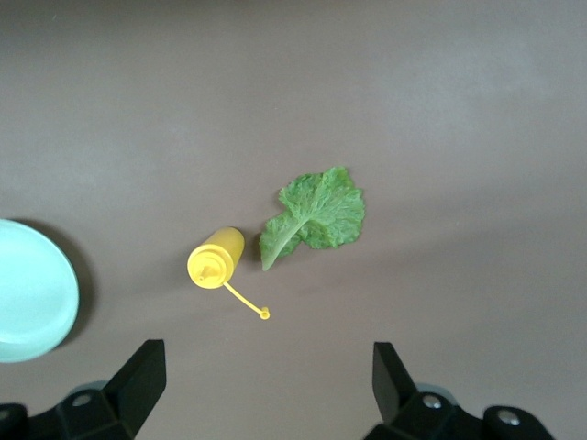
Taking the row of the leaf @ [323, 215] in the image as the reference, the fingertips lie below it.
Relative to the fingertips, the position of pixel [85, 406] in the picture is lower.
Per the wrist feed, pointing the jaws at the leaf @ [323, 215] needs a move up.
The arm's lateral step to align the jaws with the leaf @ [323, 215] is 5.2 cm to the right.
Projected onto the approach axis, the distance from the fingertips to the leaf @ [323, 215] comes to 32.9 cm.
